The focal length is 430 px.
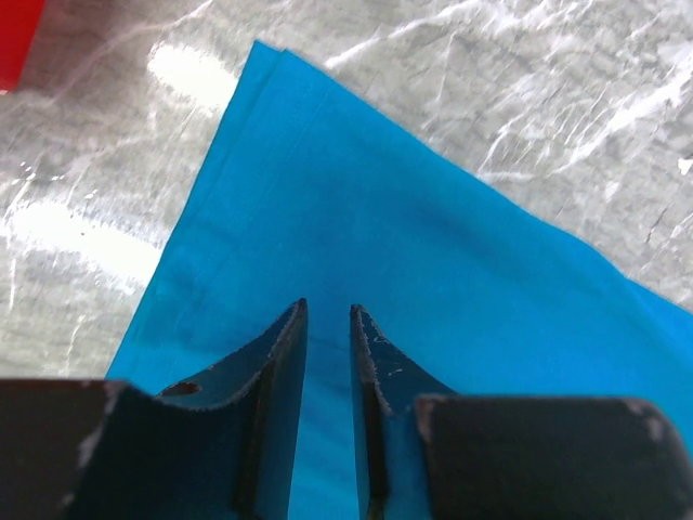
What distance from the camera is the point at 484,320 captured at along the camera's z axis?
0.212 meters

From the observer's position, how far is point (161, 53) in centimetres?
15.4

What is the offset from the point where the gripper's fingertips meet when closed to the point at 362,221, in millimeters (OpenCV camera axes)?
(13, -36, 37)

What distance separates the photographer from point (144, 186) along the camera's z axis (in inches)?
6.49

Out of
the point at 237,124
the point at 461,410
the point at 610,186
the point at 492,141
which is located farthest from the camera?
the point at 610,186

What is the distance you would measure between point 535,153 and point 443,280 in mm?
74

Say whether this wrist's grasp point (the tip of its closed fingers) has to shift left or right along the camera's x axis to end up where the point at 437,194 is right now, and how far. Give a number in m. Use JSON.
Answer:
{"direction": "right", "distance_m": 0.048}

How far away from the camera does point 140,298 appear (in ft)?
0.575

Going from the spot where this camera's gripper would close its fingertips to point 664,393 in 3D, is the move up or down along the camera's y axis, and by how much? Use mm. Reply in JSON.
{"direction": "down", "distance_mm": 62}

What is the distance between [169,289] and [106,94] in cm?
7.7

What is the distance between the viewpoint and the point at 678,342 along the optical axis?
0.247 meters

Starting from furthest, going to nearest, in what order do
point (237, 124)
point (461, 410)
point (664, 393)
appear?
1. point (664, 393)
2. point (237, 124)
3. point (461, 410)

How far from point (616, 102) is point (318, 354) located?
0.199 m

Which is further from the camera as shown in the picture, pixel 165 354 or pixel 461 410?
pixel 165 354

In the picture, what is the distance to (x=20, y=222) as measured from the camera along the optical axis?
15.8cm

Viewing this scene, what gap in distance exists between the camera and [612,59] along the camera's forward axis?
0.196 m

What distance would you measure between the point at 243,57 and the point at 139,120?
4.6 cm

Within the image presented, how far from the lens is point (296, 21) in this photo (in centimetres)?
16.2

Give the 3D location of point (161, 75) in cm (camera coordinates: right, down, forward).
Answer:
(-6.8, -7.0, 15.6)

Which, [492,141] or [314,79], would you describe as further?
[492,141]

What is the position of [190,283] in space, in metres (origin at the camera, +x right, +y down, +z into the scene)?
(-0.065, 0.009, 0.176)

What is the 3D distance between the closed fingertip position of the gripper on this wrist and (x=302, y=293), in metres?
0.040

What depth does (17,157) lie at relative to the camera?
152 mm

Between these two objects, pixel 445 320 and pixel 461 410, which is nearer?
pixel 461 410

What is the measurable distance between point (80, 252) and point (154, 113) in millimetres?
62

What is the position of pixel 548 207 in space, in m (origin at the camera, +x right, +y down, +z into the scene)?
(0.101, -0.027, 0.209)
